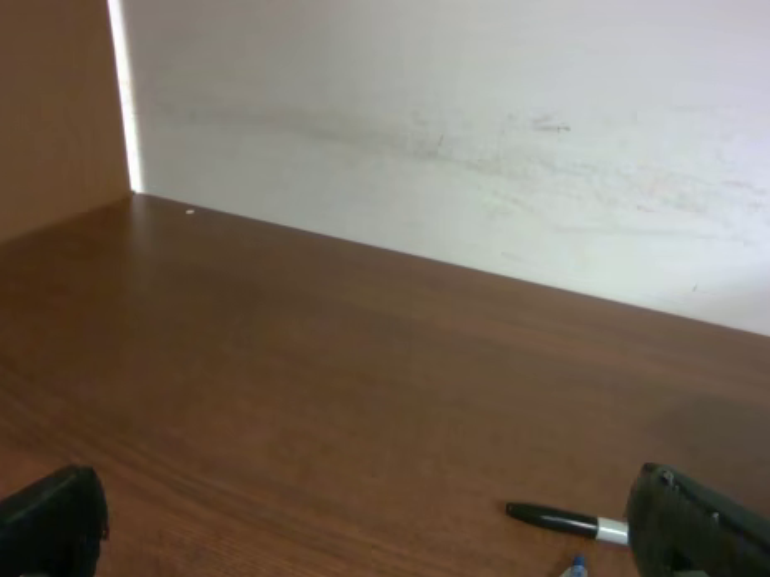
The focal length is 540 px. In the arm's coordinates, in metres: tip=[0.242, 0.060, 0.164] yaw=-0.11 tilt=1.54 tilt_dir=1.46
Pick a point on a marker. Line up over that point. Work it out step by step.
Marker: at (606, 529)
Spot straight below the gripper: below the picture
Error right in the picture ≈ 0.153 m
Error up in the picture ≈ 0.141 m
Picture right, in the arm's axes = (cos(yaw), sin(yaw)) = (cos(-0.11), sin(-0.11)) = (0.994, -0.110)
Picture up, in the arm's axes = (-sin(yaw), cos(yaw)) = (0.110, 0.994)
Move = error right × picture right + error up × picture up = 0.153 × (0.994, -0.110) + 0.141 × (0.110, 0.994) = (0.168, 0.123) m
Target = tip + move = (0.242, 0.060) + (0.168, 0.123) = (0.410, 0.183) m
Distance to move = √(0.168² + 0.123²) = 0.208 m
Lined up before the move (within 0.02 m)? 0.208 ≥ 0.02, so no
